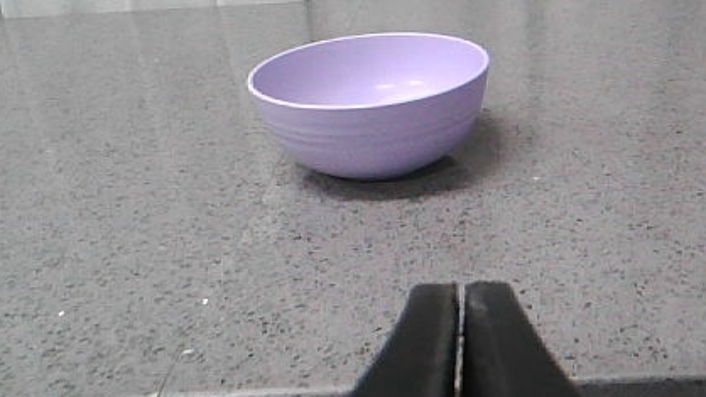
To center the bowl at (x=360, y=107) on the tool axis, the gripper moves 4.5 cm to the left and 5.9 cm down.
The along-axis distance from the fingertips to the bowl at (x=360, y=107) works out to 27.7 cm.
